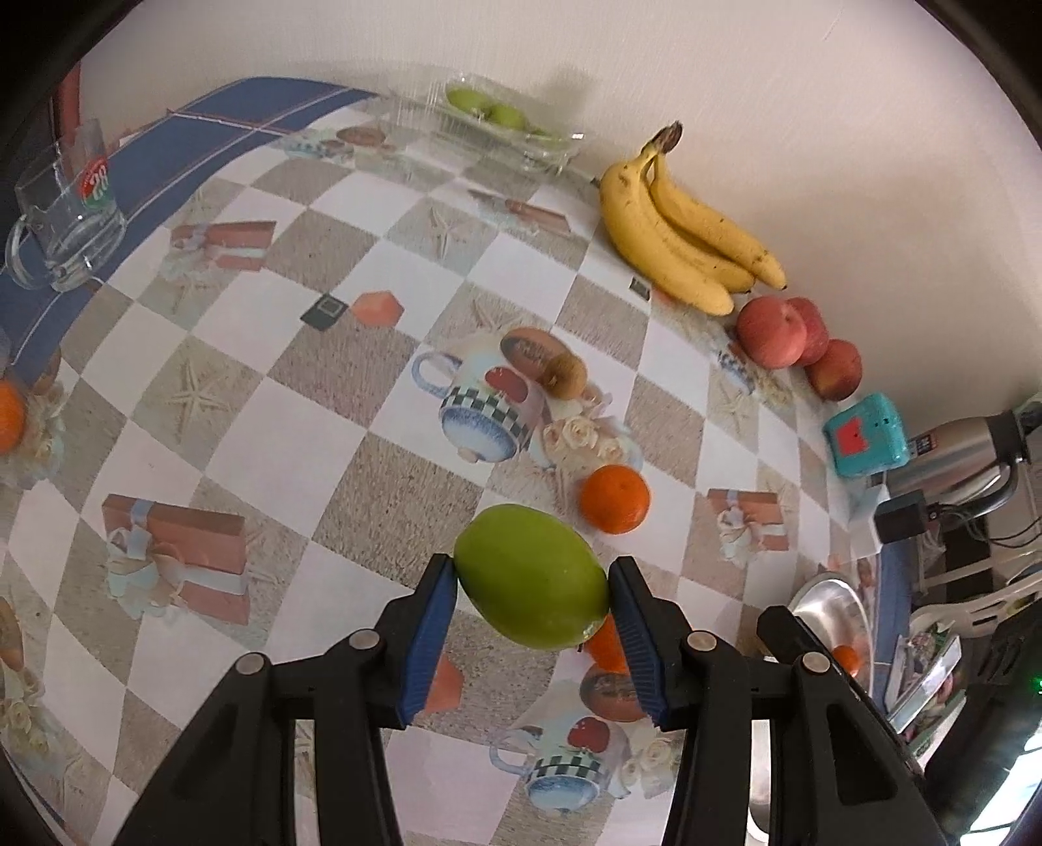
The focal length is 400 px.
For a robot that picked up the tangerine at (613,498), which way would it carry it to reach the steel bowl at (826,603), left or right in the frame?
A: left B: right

B

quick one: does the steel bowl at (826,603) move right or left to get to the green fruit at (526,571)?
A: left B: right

A

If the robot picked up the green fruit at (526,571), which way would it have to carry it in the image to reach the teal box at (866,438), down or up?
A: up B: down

A

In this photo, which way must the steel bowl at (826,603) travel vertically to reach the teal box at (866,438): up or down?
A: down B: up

B

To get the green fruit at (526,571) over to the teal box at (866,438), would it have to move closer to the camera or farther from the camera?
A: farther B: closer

A

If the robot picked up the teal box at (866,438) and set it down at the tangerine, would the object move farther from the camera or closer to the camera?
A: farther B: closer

B

